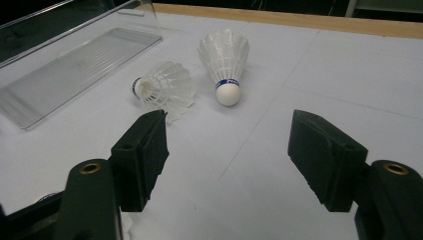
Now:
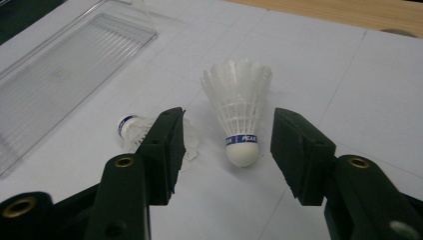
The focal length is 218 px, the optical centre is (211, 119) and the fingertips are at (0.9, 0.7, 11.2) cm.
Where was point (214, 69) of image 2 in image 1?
[208, 36]
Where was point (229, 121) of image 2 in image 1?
[218, 71]
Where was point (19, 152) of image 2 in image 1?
[43, 113]
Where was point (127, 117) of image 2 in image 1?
[139, 78]
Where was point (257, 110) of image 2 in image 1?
[239, 66]
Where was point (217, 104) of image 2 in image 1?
[210, 61]
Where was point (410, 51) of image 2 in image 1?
[351, 40]
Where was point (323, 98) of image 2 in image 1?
[289, 67]
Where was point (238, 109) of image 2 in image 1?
[225, 61]
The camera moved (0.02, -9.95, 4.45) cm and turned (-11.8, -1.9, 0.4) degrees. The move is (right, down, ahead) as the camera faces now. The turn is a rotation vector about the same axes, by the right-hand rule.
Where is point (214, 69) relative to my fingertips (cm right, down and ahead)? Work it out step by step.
Same point in image 1: (208, 36)
Lens distortion: small
With the camera's turn undone = (208, 36) rotated by (11.8, 1.9, -0.4) degrees = (215, -21)
Shift in y = -21 - 69 = -90 px
Pixels from centre = -21 - 119 = -140 px
Depth = (focal length * move down - pixels from centre * move ahead) / shift = (218 * (-9.95) - (-140) * 4.45) / (-90) = (-2169.1 - (-623)) / (-90) = -1546.1 / (-90) = 17.2 cm
Right of the camera = (x - centre x) * depth / focal length = (214 - 211) * 17.2 / 218 = 0.2 cm
Down from the camera = (y - centre y) * depth / focal length = (69 - 119) * 17.2 / 218 = -3.9 cm
From the fingertips = (right, down, depth) - fingertips = (0.2, -3.9, 17.2) - (0.9, 0.7, 11.2) = (-0.7, -4.6, 6.0) cm
If I closed now, would that point be between the fingertips? no
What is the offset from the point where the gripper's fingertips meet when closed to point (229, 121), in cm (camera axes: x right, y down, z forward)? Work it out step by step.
Same point in image 1: (218, 71)
Lens distortion: small
With the camera's turn undone = (218, 71) rotated by (11.8, 1.9, -0.4) degrees = (226, 21)
Shift in y = 21 - 121 = -100 px
Pixels from centre = 21 - 119 = -98 px
Depth = (focal length * move down - pixels from centre * move ahead) / shift = (218 * (-9.95) - (-98) * 4.45) / (-100) = (-2169.1 - (-436.1)) / (-100) = -1733 / (-100) = 17.3 cm
Right of the camera = (x - centre x) * depth / focal length = (229 - 211) * 17.3 / 218 = 1.4 cm
Down from the camera = (y - centre y) * depth / focal length = (121 - 119) * 17.3 / 218 = 0.2 cm
From the fingertips = (right, down, depth) - fingertips = (1.4, 0.2, 17.3) - (0.9, 0.7, 11.2) = (0.5, -0.5, 6.1) cm
If I closed now, would that point be between the fingertips? no
